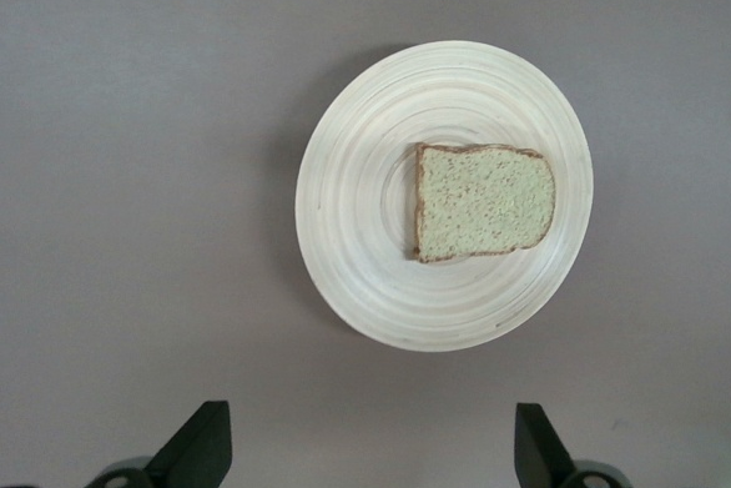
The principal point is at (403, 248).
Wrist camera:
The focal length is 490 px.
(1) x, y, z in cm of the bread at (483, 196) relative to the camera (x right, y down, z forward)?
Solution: (8.0, -5.2, 48.5)
